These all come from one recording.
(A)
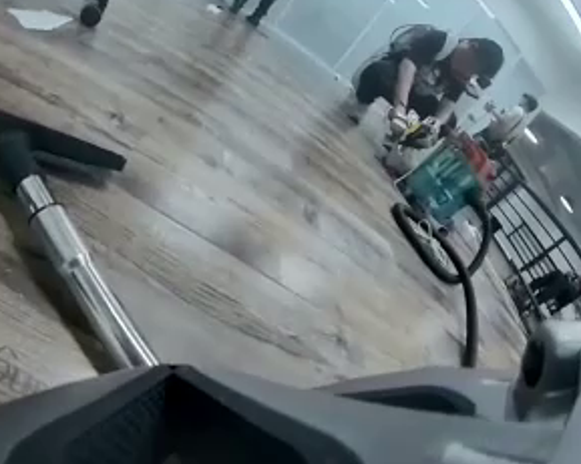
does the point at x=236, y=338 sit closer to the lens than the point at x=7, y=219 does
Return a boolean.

false

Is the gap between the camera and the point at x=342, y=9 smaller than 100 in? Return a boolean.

false

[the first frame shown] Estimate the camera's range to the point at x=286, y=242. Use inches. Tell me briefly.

22 in or so.

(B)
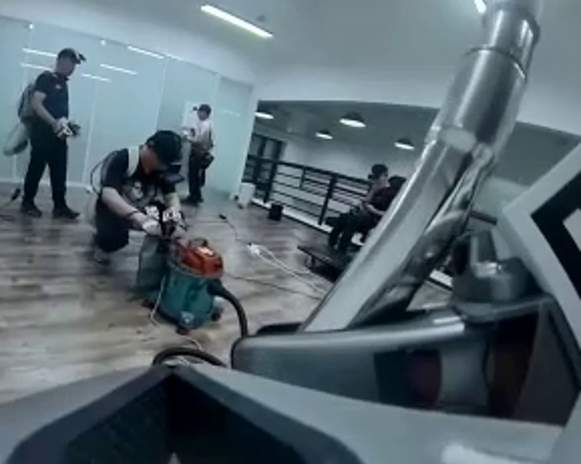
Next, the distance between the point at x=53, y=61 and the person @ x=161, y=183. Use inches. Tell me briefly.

roughly 138 in

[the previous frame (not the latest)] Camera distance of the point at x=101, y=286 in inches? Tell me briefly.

That's 9 in.

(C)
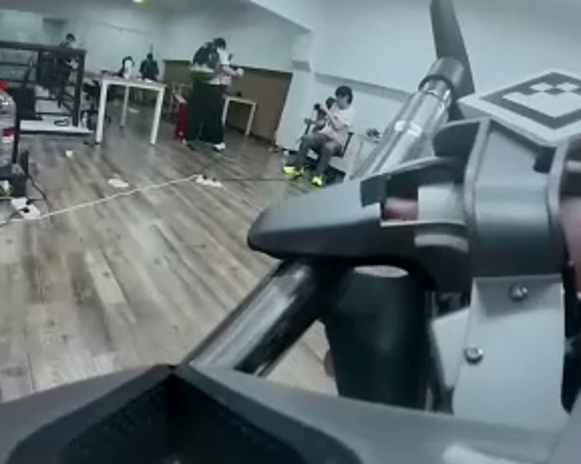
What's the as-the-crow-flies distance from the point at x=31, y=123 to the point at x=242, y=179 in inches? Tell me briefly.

Straight line: 107 in.

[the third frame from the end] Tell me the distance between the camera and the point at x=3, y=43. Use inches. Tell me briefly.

14 in or so.

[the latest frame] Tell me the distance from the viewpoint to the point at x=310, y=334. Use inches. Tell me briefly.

Looks like 54 in.

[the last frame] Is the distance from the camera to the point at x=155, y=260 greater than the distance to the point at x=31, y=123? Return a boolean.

false

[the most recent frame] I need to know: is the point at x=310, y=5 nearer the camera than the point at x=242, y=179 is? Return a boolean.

false

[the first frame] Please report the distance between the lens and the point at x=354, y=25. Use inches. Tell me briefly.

Around 163 in.

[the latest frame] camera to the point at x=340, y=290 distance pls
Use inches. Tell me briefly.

Roughly 7 in from the viewpoint.

